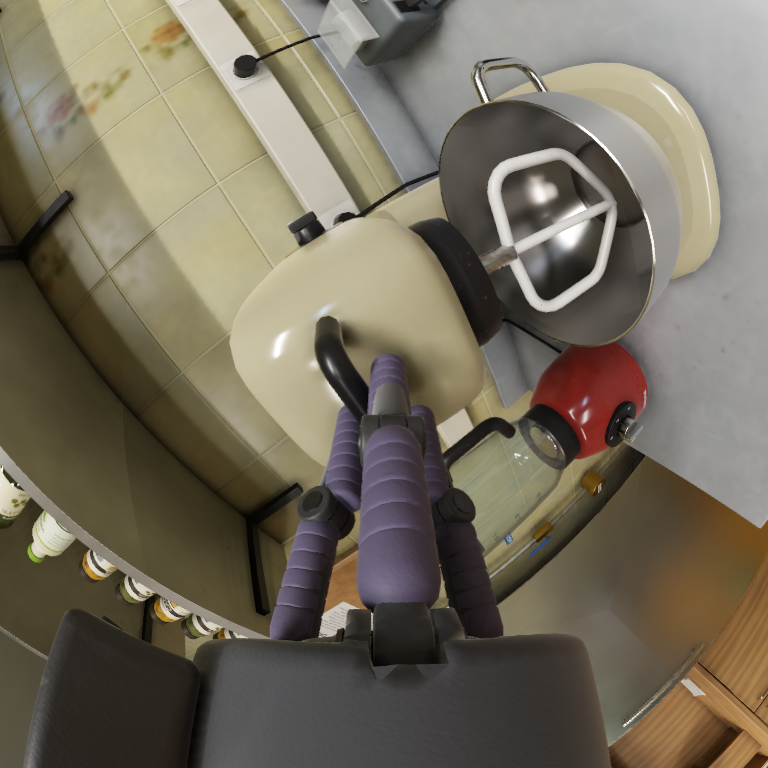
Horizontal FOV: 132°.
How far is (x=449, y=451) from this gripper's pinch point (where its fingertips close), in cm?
26.3

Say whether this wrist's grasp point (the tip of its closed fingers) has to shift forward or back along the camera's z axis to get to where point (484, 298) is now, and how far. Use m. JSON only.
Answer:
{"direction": "forward", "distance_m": 0.036}

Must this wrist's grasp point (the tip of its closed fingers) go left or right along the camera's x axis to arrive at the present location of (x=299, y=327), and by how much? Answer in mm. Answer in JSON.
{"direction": "left", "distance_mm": 37}

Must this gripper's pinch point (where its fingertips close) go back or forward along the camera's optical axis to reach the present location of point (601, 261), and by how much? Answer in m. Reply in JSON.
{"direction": "forward", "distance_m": 0.078}

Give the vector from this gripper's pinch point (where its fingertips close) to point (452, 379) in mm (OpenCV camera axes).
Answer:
(32, -16, 29)

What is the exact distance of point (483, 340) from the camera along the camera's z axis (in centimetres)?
18.8

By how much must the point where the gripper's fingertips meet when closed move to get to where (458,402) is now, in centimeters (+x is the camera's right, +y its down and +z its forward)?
(3.7, -0.4, 3.9)

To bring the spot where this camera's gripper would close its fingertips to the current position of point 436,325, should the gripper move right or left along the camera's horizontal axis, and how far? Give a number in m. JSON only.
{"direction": "right", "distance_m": 0.022}

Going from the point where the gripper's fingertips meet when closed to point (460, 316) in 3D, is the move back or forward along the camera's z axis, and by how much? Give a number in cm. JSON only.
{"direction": "forward", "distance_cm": 2.2}

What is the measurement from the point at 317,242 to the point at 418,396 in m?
0.134

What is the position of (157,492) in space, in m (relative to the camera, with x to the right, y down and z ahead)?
(-0.348, 0.167, 0.412)

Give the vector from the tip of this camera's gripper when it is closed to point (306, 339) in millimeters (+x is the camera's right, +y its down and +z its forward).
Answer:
(-34, -32, 8)

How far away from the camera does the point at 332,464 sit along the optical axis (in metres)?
0.113

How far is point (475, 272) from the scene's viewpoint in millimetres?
162

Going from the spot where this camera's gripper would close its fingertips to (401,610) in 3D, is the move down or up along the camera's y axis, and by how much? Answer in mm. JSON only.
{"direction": "down", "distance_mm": 19}

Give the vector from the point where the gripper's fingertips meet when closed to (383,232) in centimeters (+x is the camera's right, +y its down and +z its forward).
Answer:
(-0.1, -8.4, 1.5)

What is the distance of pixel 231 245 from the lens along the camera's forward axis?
17.73 inches

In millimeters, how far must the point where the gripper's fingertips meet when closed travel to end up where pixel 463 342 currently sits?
55

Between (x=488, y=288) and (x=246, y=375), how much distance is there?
130mm
